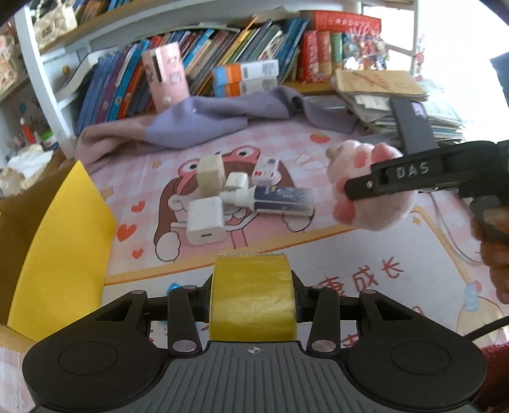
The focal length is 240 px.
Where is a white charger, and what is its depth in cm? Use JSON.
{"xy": [205, 221], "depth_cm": 26.4}
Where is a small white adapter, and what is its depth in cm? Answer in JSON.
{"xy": [236, 182], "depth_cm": 30.3}
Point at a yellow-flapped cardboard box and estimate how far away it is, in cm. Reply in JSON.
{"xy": [60, 235], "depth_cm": 18.1}
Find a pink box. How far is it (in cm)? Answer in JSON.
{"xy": [165, 76], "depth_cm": 39.8}
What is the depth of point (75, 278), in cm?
19.1
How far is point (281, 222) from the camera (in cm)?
28.4
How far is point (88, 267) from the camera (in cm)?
22.0
